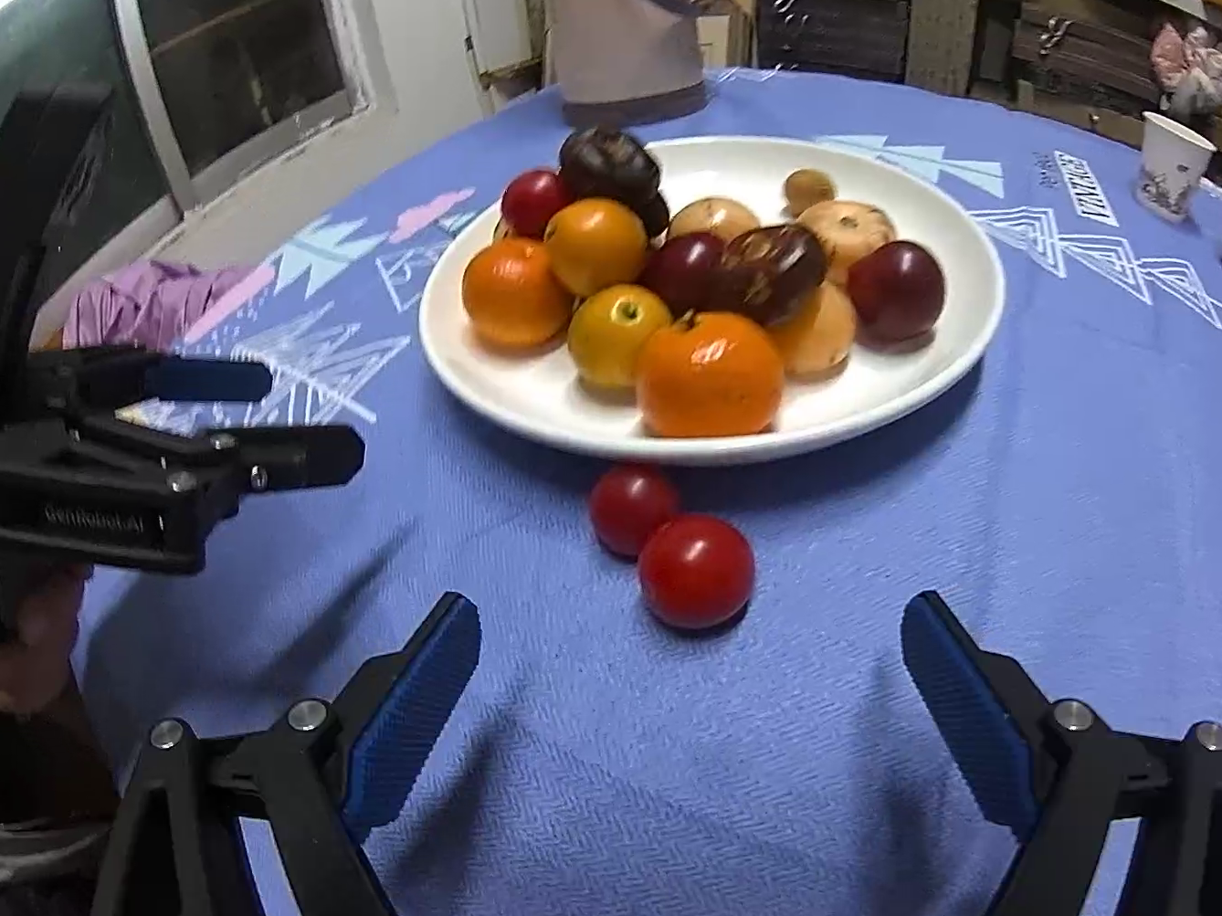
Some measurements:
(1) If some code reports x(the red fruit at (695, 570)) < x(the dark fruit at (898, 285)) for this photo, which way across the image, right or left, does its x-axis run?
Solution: Right.
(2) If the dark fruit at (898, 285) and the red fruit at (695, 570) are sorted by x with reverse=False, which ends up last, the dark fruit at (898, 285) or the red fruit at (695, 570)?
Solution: The dark fruit.
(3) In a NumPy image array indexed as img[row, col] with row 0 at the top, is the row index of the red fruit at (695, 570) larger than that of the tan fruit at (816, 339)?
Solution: Yes.
